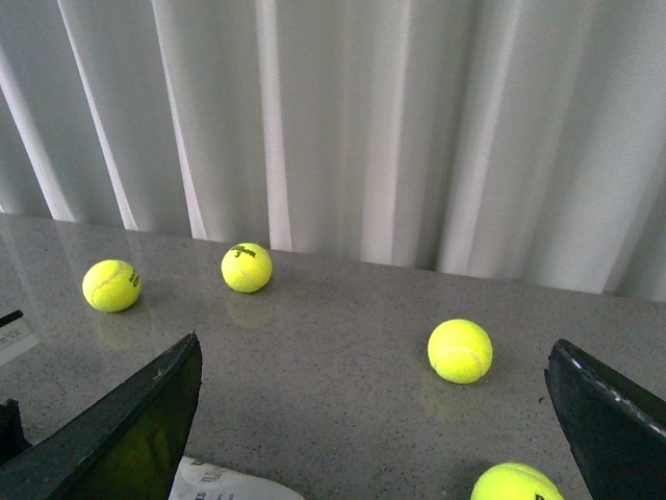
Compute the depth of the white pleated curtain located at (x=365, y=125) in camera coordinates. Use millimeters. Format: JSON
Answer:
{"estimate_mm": 585}
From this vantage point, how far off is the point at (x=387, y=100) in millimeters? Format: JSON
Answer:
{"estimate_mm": 541}
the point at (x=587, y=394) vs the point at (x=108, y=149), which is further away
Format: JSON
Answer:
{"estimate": "point at (x=108, y=149)"}
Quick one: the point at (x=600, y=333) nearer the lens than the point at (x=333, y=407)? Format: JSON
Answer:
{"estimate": false}
